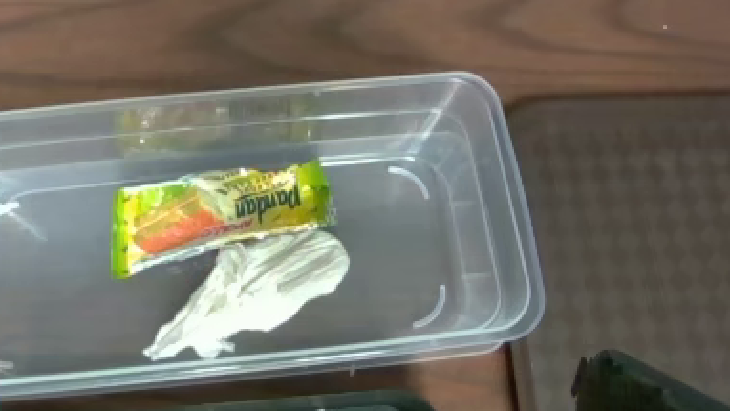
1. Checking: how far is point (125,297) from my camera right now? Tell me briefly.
The camera is separated from point (125,297) by 36.7 cm.
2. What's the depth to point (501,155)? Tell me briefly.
Seen from the camera, point (501,155) lies at a depth of 31.1 cm.
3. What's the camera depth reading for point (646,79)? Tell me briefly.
Point (646,79) lies at roughly 45.5 cm from the camera.
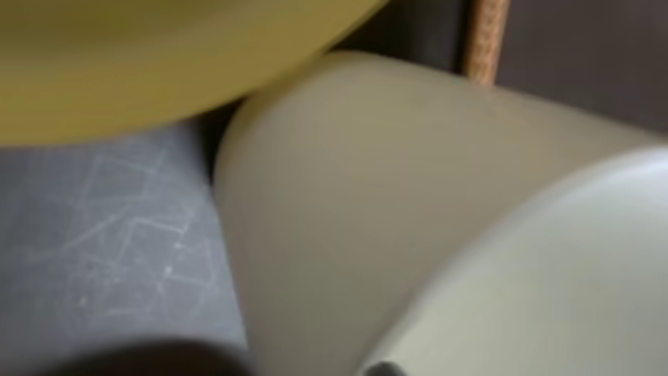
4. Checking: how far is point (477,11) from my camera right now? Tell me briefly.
The camera is separated from point (477,11) by 14.6 cm.
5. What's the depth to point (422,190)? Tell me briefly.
Seen from the camera, point (422,190) lies at a depth of 6.8 cm.
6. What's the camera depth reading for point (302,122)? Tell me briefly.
Point (302,122) lies at roughly 10.3 cm from the camera.
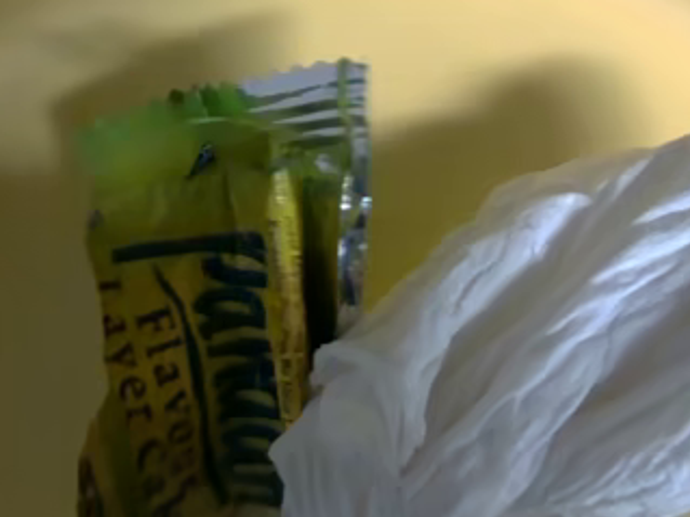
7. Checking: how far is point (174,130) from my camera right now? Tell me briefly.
The camera is separated from point (174,130) by 8.7 cm.
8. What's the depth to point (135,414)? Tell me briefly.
Seen from the camera, point (135,414) lies at a depth of 8.8 cm.
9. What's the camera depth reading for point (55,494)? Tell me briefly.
Point (55,494) lies at roughly 10.5 cm from the camera.
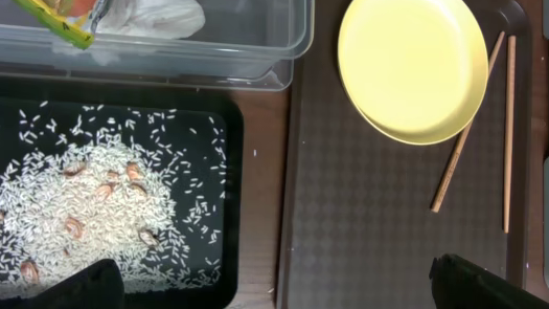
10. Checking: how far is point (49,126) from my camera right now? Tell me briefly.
The camera is separated from point (49,126) by 29.2 cm.
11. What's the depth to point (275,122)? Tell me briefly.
Seen from the camera, point (275,122) lies at a depth of 34.5 cm.
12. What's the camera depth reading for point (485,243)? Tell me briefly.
Point (485,243) lies at roughly 39.9 cm from the camera.
